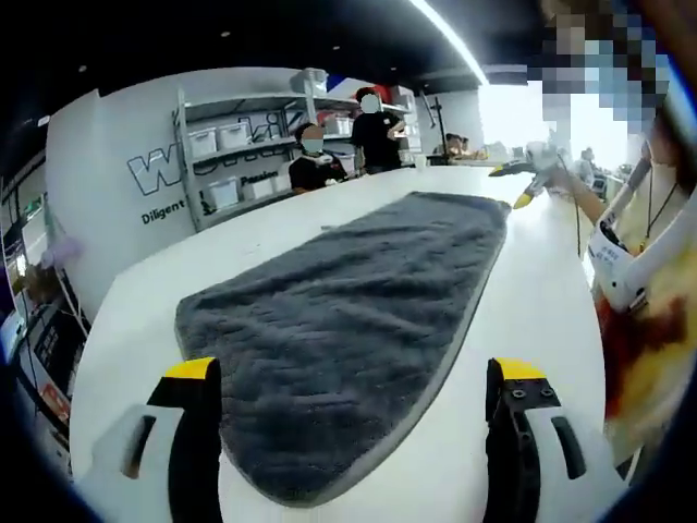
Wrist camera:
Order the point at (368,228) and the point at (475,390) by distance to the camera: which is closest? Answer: the point at (475,390)
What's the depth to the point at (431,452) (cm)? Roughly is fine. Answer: 9 centimetres
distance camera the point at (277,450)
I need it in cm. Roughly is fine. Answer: 10 centimetres
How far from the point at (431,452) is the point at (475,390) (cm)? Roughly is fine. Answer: 5 centimetres
